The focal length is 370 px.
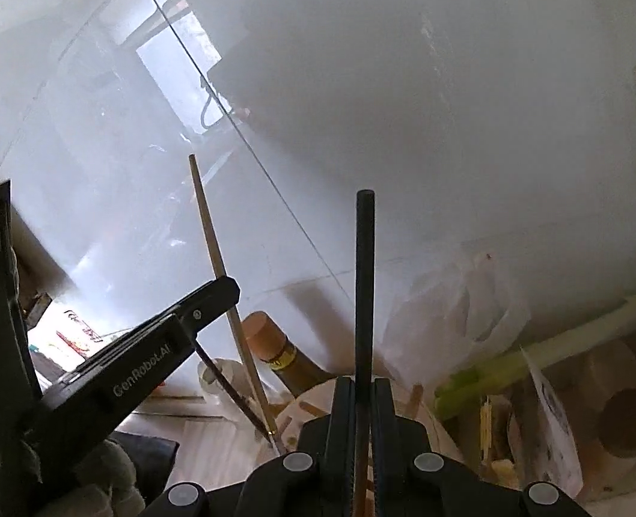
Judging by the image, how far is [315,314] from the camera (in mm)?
341

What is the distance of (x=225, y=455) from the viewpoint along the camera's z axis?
499mm

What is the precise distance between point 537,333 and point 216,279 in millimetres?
278

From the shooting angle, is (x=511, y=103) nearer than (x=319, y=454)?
No

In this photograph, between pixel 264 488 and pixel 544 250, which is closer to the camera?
pixel 264 488

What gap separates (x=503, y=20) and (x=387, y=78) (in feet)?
0.249

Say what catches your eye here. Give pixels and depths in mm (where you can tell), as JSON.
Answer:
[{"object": "wooden chopstick", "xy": [220, 270]}, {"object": "black chopstick", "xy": [365, 282], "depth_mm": 127}]

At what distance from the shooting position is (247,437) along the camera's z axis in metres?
0.504

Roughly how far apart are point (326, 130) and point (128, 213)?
0.196 meters

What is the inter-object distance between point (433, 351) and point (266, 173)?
0.193 m

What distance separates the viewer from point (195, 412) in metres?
0.562

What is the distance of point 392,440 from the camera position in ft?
0.266

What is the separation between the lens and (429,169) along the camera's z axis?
0.742 ft

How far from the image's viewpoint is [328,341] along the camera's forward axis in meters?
0.365

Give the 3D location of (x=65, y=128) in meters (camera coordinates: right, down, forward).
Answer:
(-0.221, -0.117, 0.253)

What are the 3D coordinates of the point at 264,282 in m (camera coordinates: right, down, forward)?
(-0.047, 0.021, 0.327)

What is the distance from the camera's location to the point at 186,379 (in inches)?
19.80

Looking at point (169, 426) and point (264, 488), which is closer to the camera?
point (264, 488)
